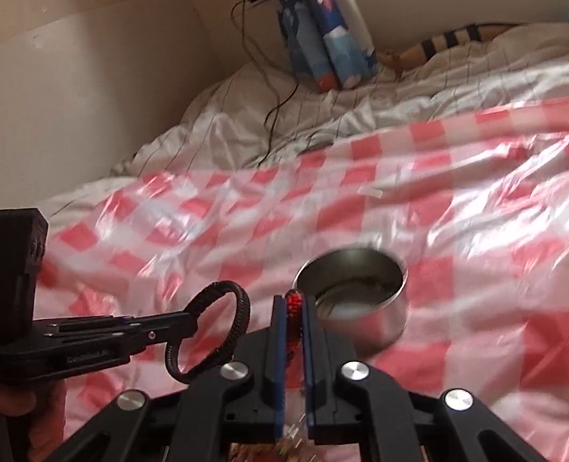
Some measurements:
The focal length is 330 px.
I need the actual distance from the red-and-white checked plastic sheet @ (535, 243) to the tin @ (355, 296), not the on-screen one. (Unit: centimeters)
19 centimetres
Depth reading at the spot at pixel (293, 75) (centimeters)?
90 centimetres
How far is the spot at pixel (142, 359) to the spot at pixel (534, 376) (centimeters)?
40 centimetres
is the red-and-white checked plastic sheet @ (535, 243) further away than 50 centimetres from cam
no
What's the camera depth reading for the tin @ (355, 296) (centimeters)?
31 centimetres
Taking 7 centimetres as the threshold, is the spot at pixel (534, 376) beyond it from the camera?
yes
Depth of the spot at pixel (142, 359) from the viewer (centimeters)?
36 centimetres
